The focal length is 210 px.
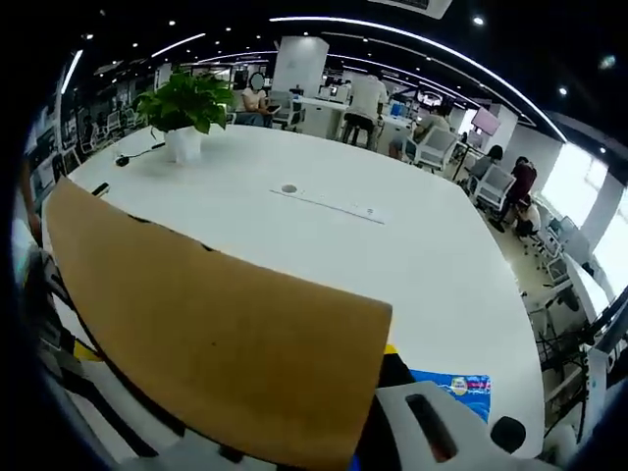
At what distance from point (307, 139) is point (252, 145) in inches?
10.96

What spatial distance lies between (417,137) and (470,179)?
999 mm

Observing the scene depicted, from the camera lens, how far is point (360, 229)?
1.465 ft

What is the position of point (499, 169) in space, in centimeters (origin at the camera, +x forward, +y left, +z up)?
(194.6, -227.5, 93.7)

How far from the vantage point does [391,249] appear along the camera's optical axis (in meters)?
0.41

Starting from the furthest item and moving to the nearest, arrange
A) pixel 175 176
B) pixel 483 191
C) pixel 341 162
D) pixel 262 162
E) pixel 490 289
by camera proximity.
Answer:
pixel 483 191 → pixel 341 162 → pixel 262 162 → pixel 175 176 → pixel 490 289

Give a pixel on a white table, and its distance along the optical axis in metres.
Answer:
(392, 245), 0.426 metres

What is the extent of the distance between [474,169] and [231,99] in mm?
3010

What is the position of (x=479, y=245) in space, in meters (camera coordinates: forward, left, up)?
(0.511, -0.456, -0.020)

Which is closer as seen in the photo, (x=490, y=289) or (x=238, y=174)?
(x=490, y=289)

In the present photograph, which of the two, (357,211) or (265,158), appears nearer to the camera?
(357,211)

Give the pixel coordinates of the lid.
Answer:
(216,343)

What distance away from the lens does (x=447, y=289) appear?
14.08 inches

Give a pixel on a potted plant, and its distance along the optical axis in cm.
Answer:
(183, 113), 42.6 cm

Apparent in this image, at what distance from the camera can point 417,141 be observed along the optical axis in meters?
2.20

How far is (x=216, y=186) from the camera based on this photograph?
47.0cm

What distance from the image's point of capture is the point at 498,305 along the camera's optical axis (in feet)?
1.12

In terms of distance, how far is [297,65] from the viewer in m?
3.50

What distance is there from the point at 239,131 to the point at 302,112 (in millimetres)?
2289

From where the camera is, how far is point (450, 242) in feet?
1.59
